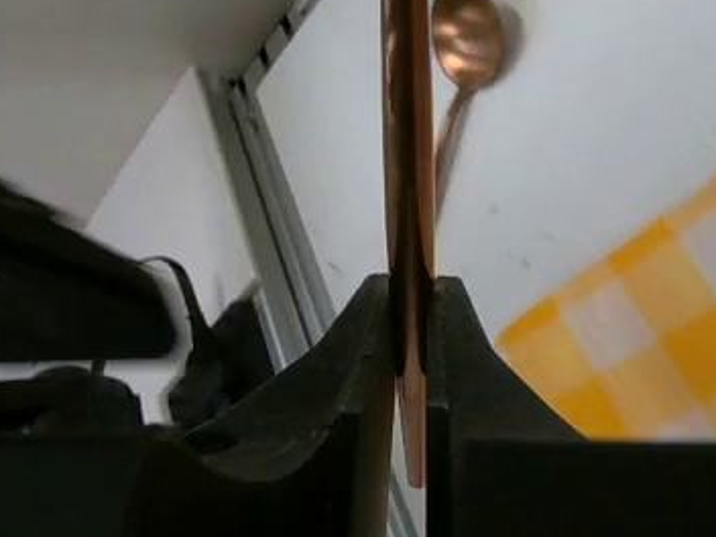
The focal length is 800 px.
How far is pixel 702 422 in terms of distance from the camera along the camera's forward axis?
258 mm

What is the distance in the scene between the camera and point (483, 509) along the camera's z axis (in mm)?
32

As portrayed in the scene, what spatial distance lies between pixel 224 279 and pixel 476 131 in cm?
20.6

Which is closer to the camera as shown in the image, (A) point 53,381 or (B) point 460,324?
(B) point 460,324

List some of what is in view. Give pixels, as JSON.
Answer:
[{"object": "fork", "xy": [405, 15]}]

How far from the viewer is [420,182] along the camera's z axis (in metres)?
0.130

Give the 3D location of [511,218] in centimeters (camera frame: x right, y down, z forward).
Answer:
(6.7, -2.2, 34.2)

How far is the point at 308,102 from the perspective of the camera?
1.558ft

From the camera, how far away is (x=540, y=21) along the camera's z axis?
34.2 cm

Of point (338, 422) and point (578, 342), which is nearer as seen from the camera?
point (338, 422)

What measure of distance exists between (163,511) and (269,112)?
485 mm

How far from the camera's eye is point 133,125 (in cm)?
61.2

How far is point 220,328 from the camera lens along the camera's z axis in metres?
0.495

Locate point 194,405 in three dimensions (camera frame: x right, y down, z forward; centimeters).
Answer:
(-9.6, 8.1, 50.0)

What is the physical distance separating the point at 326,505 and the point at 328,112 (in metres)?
0.414

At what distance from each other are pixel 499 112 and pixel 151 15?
289 mm

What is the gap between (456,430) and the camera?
78mm

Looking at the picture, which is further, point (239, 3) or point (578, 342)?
point (239, 3)
